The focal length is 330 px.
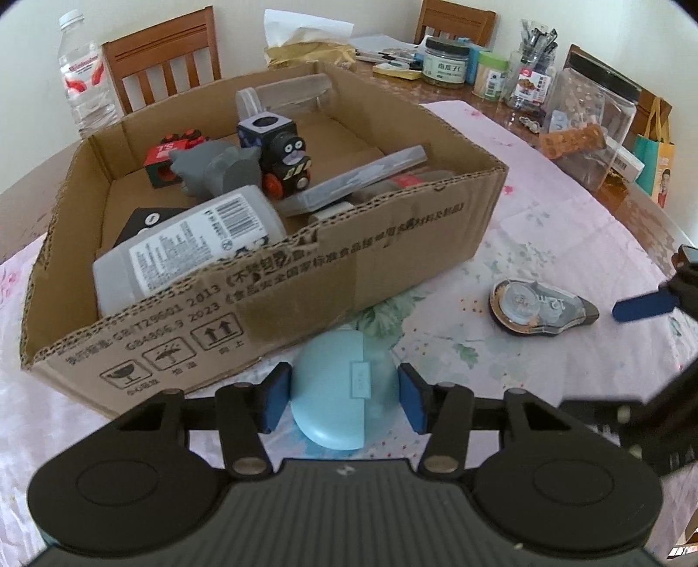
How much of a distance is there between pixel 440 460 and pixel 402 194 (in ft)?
0.321

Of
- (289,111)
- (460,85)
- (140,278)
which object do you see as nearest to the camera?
(140,278)

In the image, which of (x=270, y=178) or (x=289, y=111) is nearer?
(x=270, y=178)

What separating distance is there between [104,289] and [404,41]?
5.347ft

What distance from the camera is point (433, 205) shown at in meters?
0.137

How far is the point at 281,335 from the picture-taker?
0.155 meters

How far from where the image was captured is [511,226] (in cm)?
23.1

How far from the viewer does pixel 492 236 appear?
224mm

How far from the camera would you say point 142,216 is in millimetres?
190

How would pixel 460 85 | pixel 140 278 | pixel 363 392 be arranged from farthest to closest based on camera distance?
1. pixel 460 85
2. pixel 363 392
3. pixel 140 278

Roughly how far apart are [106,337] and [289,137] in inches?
5.94

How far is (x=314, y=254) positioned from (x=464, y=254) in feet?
0.365

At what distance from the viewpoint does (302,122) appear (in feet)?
0.953

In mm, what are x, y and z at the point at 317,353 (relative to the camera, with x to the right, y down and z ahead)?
(-12, 27, 145)

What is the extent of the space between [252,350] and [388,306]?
0.268 feet

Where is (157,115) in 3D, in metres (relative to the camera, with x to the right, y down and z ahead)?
(-0.175, -0.166, 0.233)

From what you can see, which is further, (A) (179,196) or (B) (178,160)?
(A) (179,196)

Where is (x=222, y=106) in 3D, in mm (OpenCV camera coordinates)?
(-119, -181, 262)

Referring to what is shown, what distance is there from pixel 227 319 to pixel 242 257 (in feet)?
0.100

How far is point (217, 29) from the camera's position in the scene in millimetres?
783

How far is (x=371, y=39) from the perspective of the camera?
3.266 feet

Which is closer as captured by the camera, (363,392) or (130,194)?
(363,392)

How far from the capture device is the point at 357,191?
167 mm
